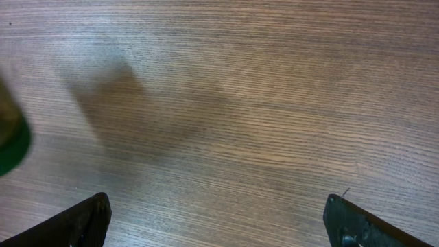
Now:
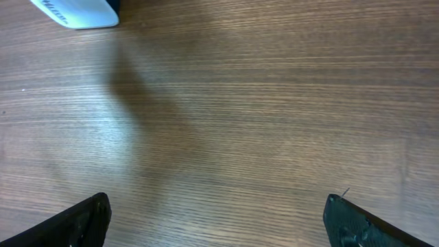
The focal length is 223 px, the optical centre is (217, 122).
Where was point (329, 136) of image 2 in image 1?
[406, 60]
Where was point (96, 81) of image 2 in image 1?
out of view
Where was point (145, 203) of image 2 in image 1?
[191, 128]
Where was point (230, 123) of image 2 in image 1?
[295, 42]
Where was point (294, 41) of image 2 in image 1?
out of view
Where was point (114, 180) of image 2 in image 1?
[155, 104]
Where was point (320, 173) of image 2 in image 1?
[391, 99]
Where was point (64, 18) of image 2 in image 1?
out of view
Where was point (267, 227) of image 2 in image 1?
[327, 153]
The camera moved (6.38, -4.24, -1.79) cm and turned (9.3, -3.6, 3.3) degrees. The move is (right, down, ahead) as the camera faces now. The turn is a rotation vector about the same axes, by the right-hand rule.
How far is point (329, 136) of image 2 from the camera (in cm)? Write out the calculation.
Same point in image 1: (406, 60)
Lens distortion: small
With the camera's turn undone = (406, 60) rotated by (-9.3, 3.6, -3.3) degrees = (421, 84)
Disparity in x = 421 − 329 = 92 px
Pixels from centre = 421 − 217 = 204 px
Depth = (focal length × move right − pixels from centre × move ahead) / disparity = (223 × 6.38 − 204 × (-1.79)) / 92 = (1422.74 − (-365.16)) / 92 = 1787.9 / 92 = 19.4 cm
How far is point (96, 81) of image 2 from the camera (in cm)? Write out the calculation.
Same point in image 1: out of view, so can't triangulate
Estimated depth ≈ 26.3 cm
